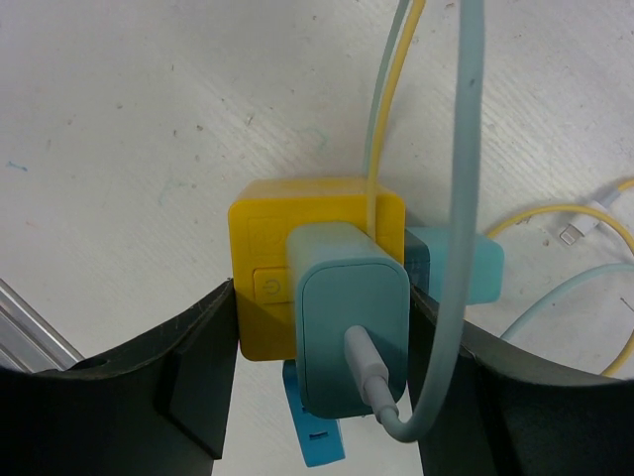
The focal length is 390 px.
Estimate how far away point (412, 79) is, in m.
0.177
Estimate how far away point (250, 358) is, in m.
0.137
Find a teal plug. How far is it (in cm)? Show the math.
Pixel: (347, 283)
Edge pixels: (295, 323), (408, 314)
Size in the image = sqrt((408 - 295)^2 + (323 - 314)^2) = 113 px
Real size ≈ 3.1 cm
Depth = focal length * real size / size in the image = 390 * 3.1 / 113 = 10.7 cm
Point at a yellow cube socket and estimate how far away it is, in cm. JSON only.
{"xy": [269, 207], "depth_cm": 12.8}
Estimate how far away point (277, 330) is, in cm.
13.4
